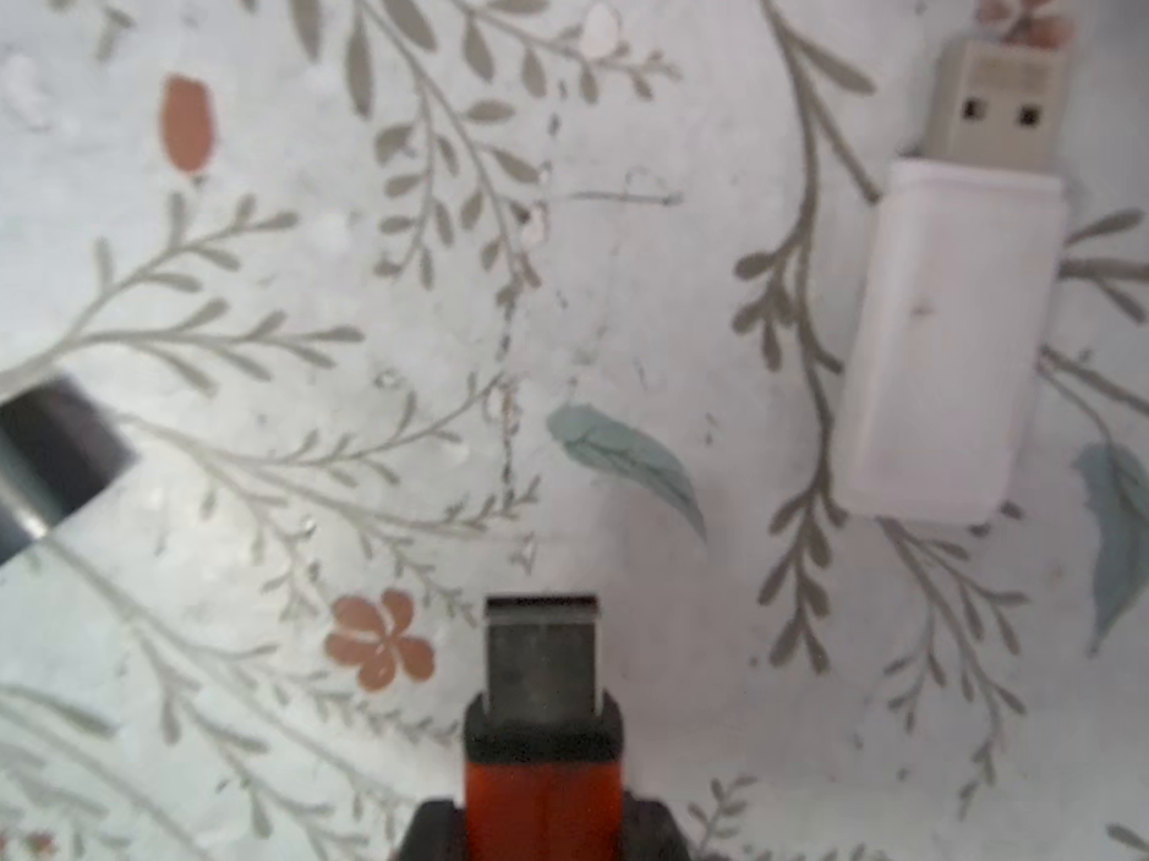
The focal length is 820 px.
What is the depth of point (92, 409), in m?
0.099
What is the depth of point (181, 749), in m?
0.110
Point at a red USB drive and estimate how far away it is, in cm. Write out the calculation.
Position in the image: (546, 728)
Endpoints: (465, 811), (622, 811)
Span in pixels = 622 - 465 = 157 px
Actual span ≈ 1.7 cm
Distance = focal length · actual span / span in pixels = 820 · 1.7 / 157 = 8.9 cm
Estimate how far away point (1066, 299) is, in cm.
9.9
